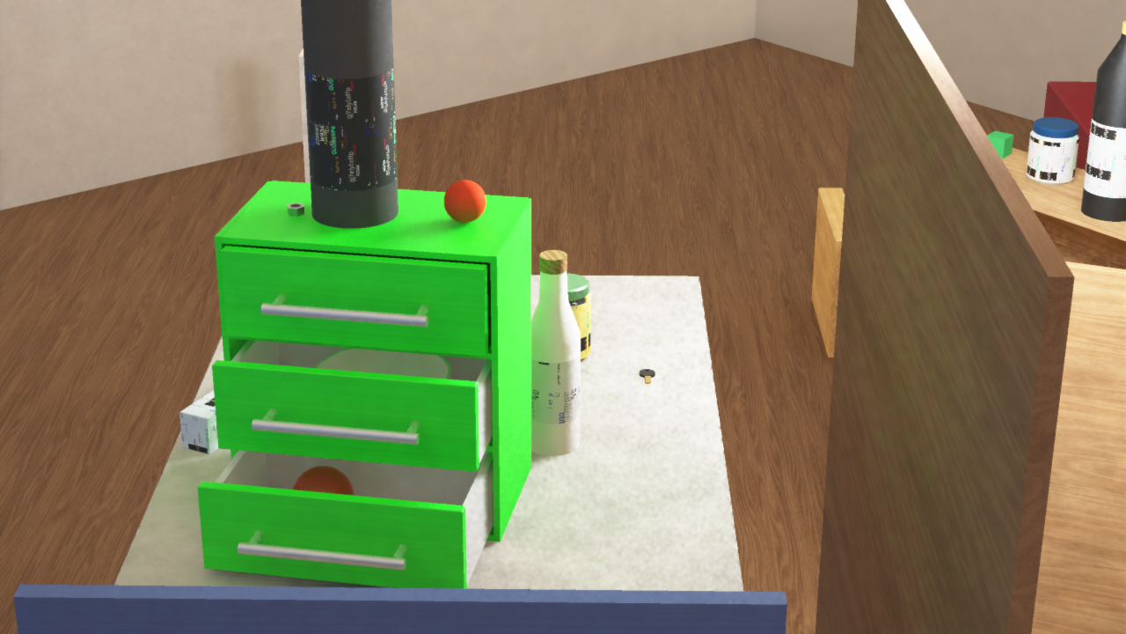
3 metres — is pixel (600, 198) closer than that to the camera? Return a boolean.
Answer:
false
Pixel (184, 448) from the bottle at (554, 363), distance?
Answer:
approximately 0.43 metres
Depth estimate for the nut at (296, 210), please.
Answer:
approximately 1.92 metres
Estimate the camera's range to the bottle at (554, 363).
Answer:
approximately 2.08 metres
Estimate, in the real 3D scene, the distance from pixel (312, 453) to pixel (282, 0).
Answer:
approximately 3.76 metres
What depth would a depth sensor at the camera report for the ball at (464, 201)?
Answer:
approximately 1.88 metres
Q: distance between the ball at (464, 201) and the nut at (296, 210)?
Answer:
approximately 0.18 metres
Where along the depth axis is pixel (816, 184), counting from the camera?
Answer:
approximately 5.31 metres
